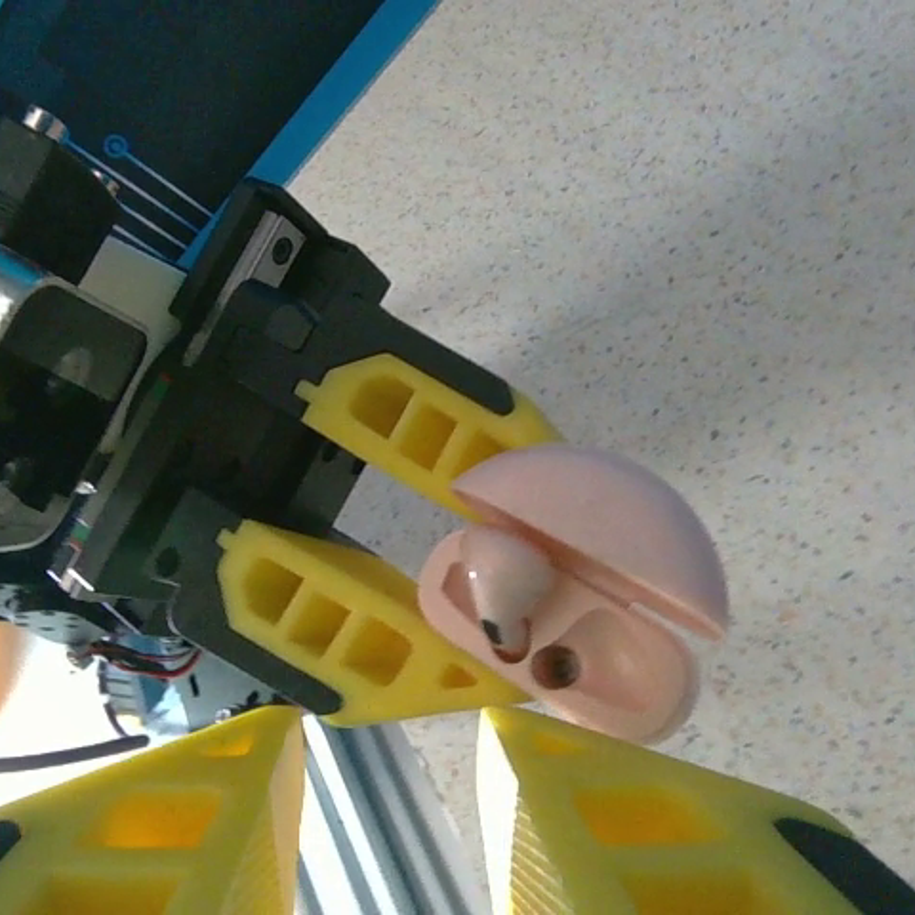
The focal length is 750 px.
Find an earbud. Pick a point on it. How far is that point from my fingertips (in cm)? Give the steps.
Where the fingertips would meet: at (389, 742), depth ≈ 9.3 cm
Earbud: at (509, 572), depth ≈ 11.3 cm
Forward = object depth − fingertip depth = 11.3 − 9.3 = 2.0 cm
Right of the fingertips ≈ 1.8 cm
Down from the fingertips ≈ -1.8 cm
Total distance = √(forward² + right² + down²) = √(2.0² + 1.8² + (-1.8)²) = 3.2 cm
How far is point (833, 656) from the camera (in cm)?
25.6
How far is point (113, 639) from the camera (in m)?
0.411
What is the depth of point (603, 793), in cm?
7.0
